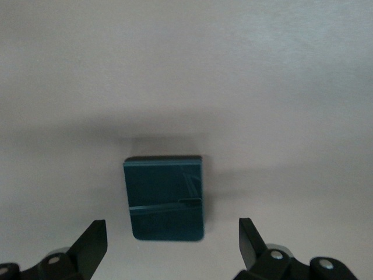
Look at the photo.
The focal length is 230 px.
> Please work out how wide the phone at (165, 197) is. In centimetres, please. Answer in JSON.
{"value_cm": 6.9}
> What depth would a depth sensor at the camera report for the phone at (165, 197) in centimetres? Answer in JSON.
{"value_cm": 20.5}
